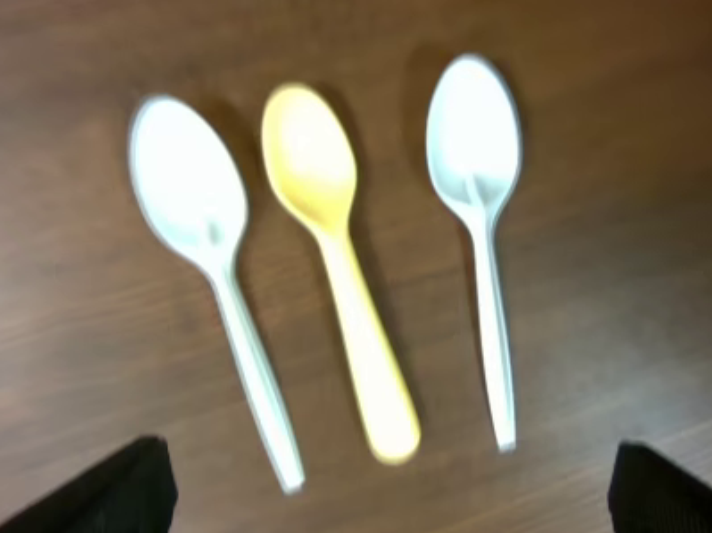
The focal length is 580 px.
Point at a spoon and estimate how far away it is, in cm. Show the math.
Position in the image: (184, 170)
Edges: (150, 98), (290, 425)
Span in the image = sqrt((290 - 150)**2 + (425 - 98)**2) = 356 px
Physical span ~ 14.2 cm
Distance = focal length * physical span / span in the image = 580 * 14.2 / 356 = 23.1 cm
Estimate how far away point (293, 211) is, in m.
0.222
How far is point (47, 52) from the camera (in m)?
0.211
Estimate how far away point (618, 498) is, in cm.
9.2
